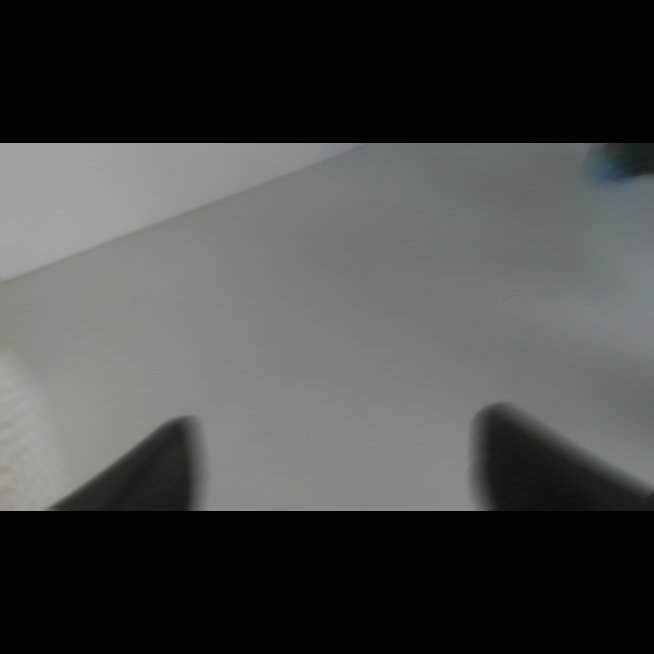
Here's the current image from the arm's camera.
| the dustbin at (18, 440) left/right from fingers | 245 mm left. |
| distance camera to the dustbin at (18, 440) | 364 mm. |
